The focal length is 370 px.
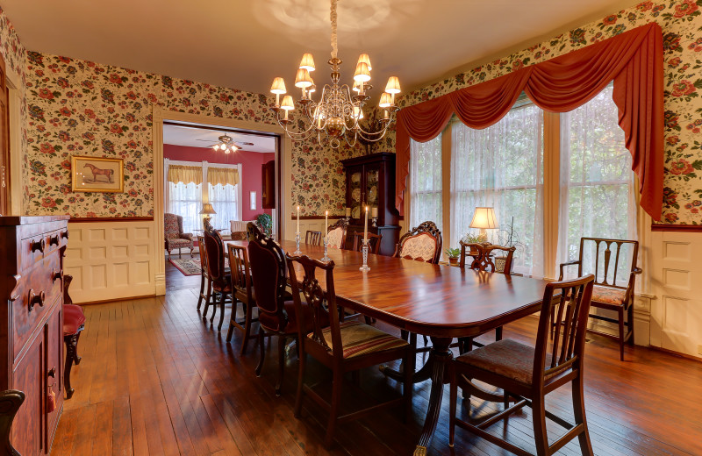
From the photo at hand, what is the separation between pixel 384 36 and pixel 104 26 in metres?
2.64

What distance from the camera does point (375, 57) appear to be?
13.3 feet

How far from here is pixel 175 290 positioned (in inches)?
201

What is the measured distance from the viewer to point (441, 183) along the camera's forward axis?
4.78 m

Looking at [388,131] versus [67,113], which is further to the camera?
[388,131]

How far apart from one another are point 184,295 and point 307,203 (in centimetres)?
228

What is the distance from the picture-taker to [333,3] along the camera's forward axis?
2904mm

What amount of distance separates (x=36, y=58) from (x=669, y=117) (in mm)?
6151

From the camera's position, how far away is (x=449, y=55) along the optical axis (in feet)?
13.3

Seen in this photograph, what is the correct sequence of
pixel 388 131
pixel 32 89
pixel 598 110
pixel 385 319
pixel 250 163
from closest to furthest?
1. pixel 385 319
2. pixel 598 110
3. pixel 32 89
4. pixel 388 131
5. pixel 250 163

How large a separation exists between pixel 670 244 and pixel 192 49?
4.76 m

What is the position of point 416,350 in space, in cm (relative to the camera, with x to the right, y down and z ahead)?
(40, 76, 227)

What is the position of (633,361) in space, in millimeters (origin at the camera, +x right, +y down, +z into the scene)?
(2093, 990, 2715)

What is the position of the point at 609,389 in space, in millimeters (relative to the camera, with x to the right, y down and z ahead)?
(1606, 1006, 2281)

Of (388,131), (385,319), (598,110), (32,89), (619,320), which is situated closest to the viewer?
(385,319)

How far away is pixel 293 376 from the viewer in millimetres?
2482

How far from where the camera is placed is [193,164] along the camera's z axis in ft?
31.3

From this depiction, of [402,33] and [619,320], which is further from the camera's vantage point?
[402,33]

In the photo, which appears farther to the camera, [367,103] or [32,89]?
[367,103]

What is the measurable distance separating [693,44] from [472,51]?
5.97ft

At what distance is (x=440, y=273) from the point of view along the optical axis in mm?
2457

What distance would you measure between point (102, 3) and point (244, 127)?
7.79 feet

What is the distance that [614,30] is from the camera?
3.14 meters
